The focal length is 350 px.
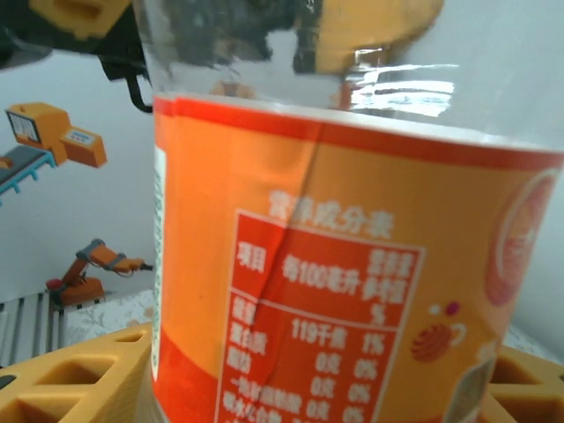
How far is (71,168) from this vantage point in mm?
581

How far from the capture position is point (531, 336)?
2.104 ft

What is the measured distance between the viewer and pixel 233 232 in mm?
50

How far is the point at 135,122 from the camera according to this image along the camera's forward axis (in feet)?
1.954

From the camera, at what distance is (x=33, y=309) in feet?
2.025

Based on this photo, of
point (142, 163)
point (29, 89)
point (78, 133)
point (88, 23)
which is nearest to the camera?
point (88, 23)

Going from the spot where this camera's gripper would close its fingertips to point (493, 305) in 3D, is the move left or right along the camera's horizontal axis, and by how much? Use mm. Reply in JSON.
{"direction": "right", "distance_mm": 32}

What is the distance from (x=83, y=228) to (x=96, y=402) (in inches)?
26.41

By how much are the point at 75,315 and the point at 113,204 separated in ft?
0.680

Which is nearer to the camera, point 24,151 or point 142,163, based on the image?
point 24,151

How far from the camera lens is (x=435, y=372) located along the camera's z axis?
5.3cm

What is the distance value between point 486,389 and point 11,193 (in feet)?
2.255

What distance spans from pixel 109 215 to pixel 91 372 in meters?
0.644

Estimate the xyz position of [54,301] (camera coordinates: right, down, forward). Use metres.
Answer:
(-0.435, 0.173, 0.653)

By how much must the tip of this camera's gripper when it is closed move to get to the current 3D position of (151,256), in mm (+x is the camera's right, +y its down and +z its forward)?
(-279, 62, 639)

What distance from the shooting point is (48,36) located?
0.098 m

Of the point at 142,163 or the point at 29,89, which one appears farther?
the point at 142,163

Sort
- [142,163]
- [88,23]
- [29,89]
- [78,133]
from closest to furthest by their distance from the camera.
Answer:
[88,23], [29,89], [78,133], [142,163]

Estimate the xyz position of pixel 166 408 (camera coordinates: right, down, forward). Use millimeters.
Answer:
(-21, 36, 62)

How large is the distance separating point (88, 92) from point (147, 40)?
499 millimetres

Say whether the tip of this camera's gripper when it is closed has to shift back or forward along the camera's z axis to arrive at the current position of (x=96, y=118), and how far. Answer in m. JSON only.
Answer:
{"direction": "forward", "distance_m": 0.471}

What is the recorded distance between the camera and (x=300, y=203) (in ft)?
0.153

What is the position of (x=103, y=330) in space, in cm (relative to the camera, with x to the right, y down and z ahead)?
(-30.5, 20.4, 58.5)

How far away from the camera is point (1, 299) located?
24.62 inches

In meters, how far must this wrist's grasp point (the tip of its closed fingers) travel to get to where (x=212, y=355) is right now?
0.042

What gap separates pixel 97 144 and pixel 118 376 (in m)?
0.608
